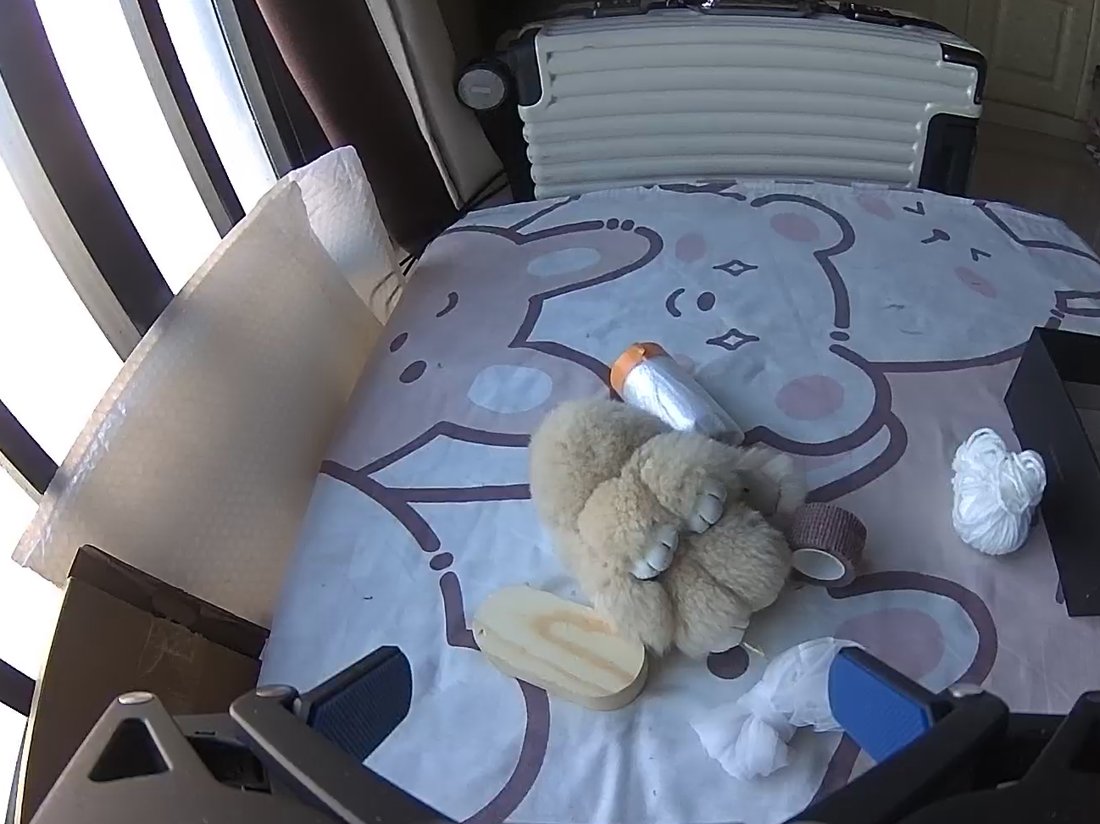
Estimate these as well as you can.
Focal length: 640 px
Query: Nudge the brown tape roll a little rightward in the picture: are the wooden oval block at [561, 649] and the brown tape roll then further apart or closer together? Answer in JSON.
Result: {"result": "further apart"}
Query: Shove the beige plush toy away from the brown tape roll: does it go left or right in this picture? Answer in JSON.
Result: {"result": "left"}
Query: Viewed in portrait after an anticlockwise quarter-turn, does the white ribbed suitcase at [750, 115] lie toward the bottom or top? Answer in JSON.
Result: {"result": "top"}
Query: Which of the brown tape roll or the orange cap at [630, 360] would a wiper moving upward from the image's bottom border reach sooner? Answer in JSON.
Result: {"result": "the brown tape roll"}
